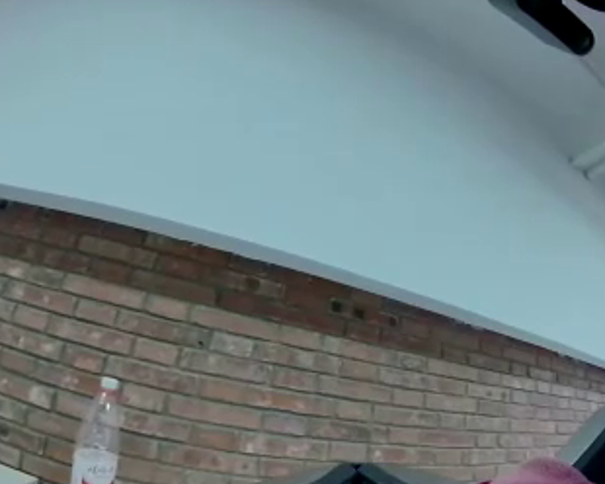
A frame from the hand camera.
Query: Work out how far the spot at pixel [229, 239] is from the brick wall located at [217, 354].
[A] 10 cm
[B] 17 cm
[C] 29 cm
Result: [C] 29 cm
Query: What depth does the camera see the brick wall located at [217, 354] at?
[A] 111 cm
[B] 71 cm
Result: [B] 71 cm
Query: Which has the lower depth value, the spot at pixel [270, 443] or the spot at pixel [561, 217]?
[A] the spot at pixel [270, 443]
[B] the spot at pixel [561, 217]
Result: [A] the spot at pixel [270, 443]
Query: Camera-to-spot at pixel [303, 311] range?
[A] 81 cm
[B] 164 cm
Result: [A] 81 cm
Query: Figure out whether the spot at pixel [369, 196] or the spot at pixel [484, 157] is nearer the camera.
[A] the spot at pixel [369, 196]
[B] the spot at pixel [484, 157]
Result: [A] the spot at pixel [369, 196]
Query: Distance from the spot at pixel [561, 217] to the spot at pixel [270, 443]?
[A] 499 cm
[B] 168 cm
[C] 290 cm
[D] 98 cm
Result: [B] 168 cm
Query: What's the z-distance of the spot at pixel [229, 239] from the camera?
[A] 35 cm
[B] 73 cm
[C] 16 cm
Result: [B] 73 cm
